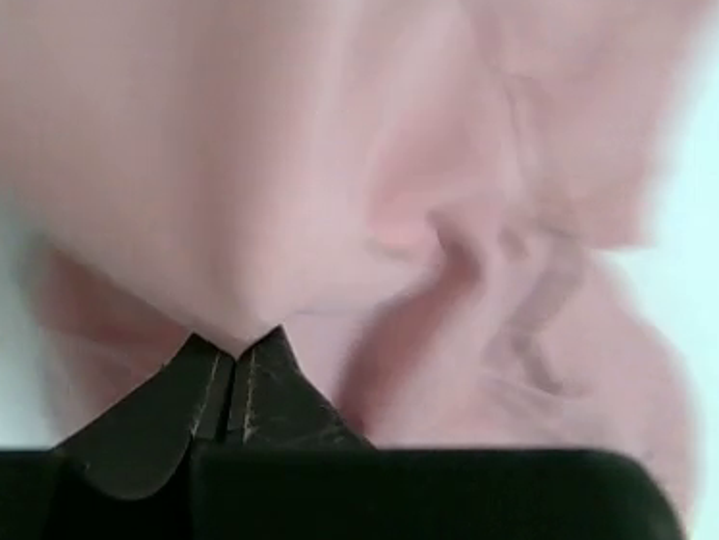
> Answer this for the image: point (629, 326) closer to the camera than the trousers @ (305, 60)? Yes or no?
No.
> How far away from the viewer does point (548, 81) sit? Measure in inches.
Around 16.0 in.
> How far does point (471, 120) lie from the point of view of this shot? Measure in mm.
Around 382 mm.
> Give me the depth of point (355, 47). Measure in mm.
Around 317 mm.
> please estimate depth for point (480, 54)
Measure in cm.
Around 37.2 cm.
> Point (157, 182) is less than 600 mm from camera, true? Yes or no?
Yes.
